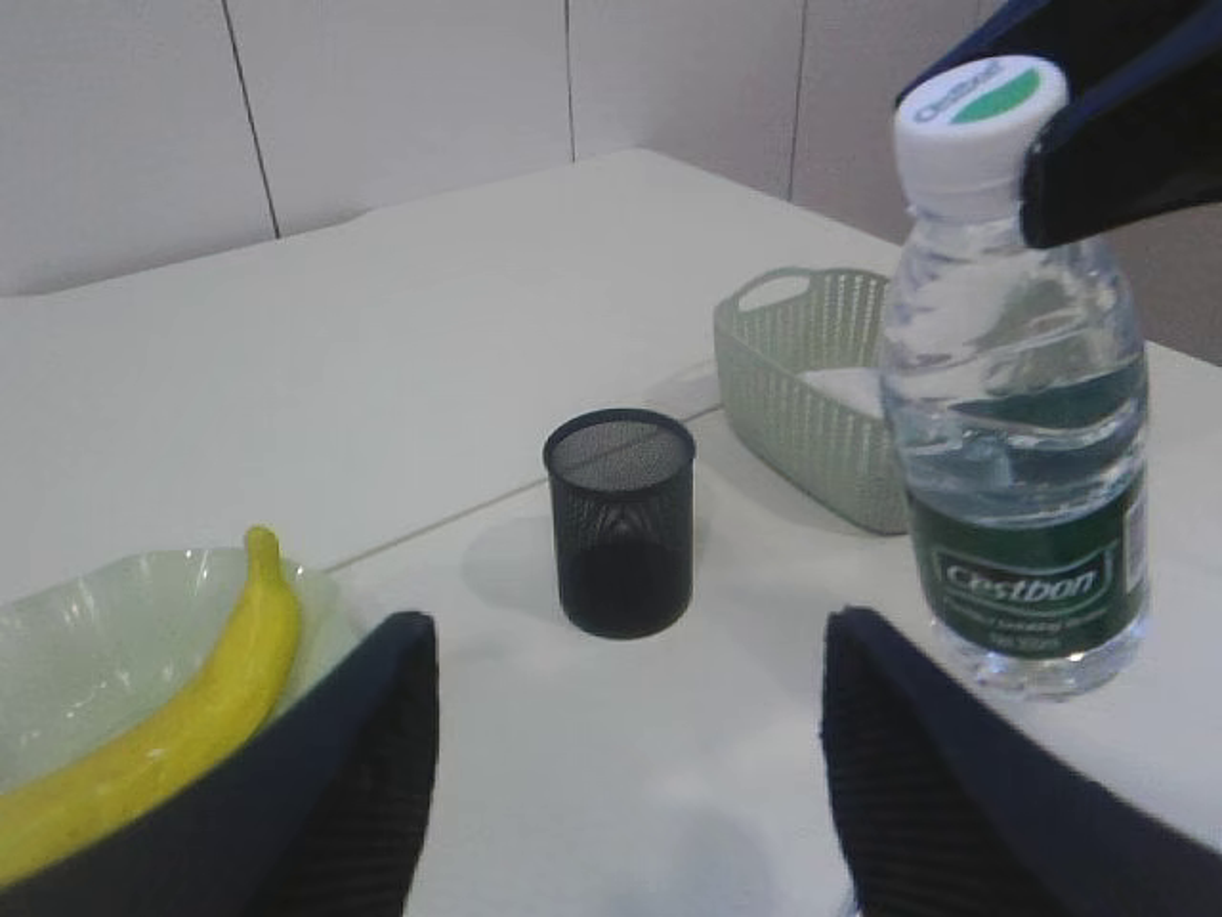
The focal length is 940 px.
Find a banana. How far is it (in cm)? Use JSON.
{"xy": [182, 717], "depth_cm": 44.7}
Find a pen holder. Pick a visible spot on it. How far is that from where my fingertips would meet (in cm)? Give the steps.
Where the fingertips would meet: pixel (628, 674), depth ≈ 12.0 cm
Pen holder: pixel (619, 520), depth ≈ 48.5 cm
Ahead = object depth − fingertip depth = 48.5 − 12.0 = 36.5 cm
Right of the fingertips ≈ 0.2 cm
Down from the fingertips ≈ 1.7 cm
Straight-line distance = √(ahead² + right² + down²) = √(36.5² + 0.2² + 1.7²) = 36.5 cm
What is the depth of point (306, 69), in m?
0.983
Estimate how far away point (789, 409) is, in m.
0.603
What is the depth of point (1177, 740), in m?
0.459
